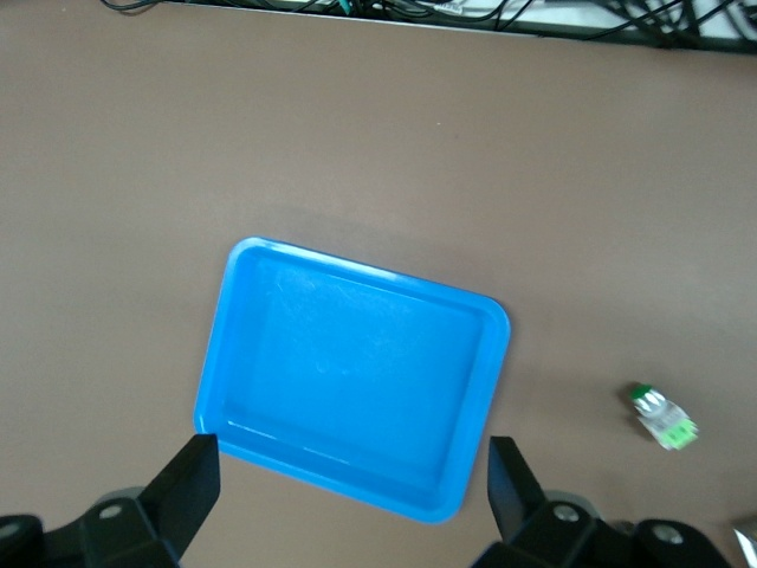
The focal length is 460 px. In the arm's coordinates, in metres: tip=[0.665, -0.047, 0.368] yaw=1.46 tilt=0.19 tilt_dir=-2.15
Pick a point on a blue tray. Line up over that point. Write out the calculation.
Blue tray: pixel (350, 373)
Going straight down, the gripper lands at: (428, 341)
Offset right in the image ≈ -0.092 m
Offset up in the image ≈ -0.038 m
Image right, in the arm's axes = (cos(yaw), sin(yaw)) = (cos(1.46), sin(1.46)) = (0.111, 0.994)
Image up, in the arm's axes = (-sin(yaw), cos(yaw)) = (-0.994, 0.111)
Move = offset right * image right + offset up * image up = -0.092 * (0.111, 0.994) + (-0.038) * (-0.994, 0.111) = (0.028, -0.096) m
New position = tip + move = (0.665, -0.047) + (0.028, -0.096) = (0.693, -0.143) m
Distance to move = sqrt(0.028^2 + (-0.096)^2) = 0.100 m
Lined up already (within 0.02 m)? 0.100 >= 0.02, so no
